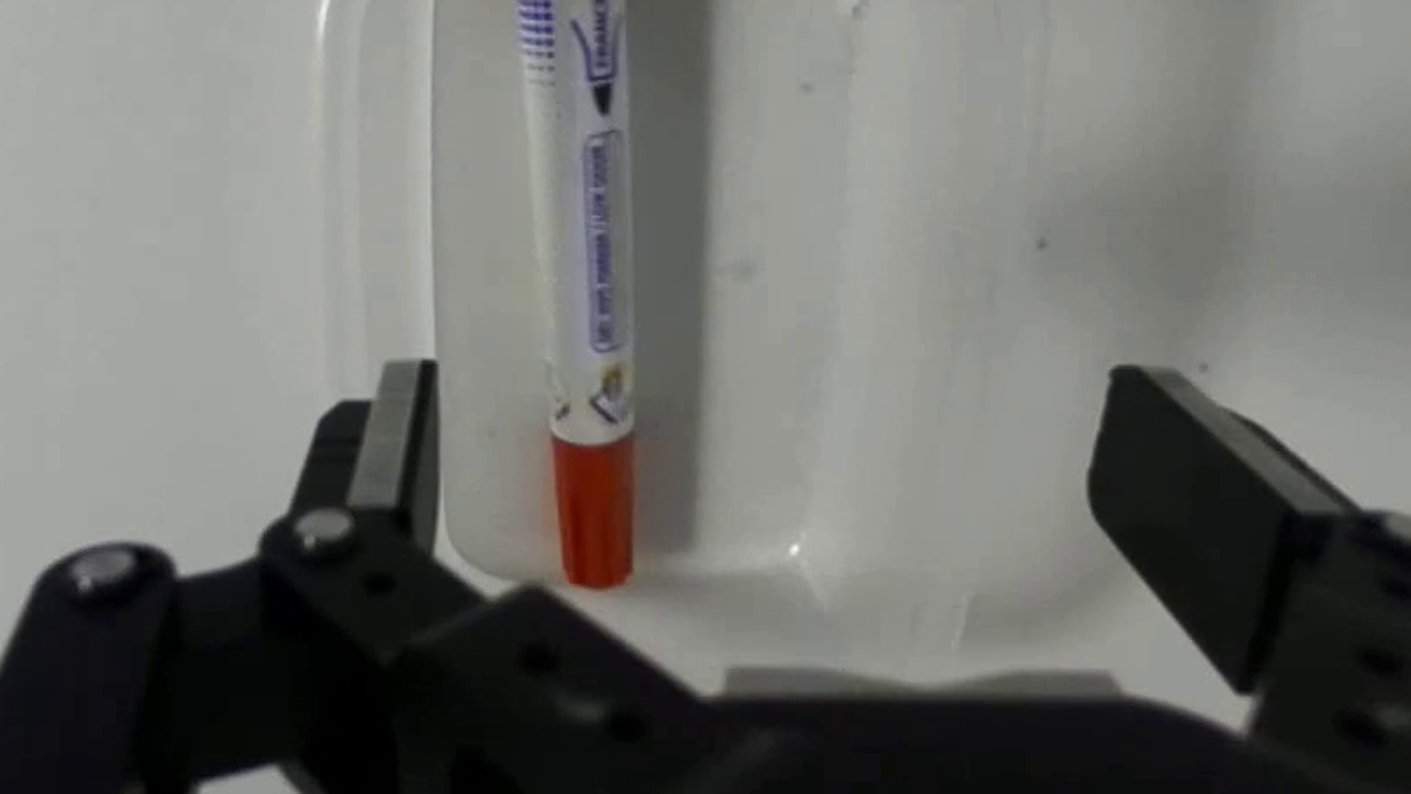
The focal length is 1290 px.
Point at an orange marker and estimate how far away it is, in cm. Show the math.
Pixel: (589, 221)
Edge pixels: (538, 264), (632, 262)
Size in pixels = √((632 − 538)² + (264 − 262)²) = 94 px
Actual size ≈ 1.8 cm
Depth = focal length × actual size / size in pixels = 1290 × 1.8 / 94 = 24.7 cm
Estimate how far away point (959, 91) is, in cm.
25.3
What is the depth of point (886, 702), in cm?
9.1
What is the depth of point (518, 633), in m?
0.096
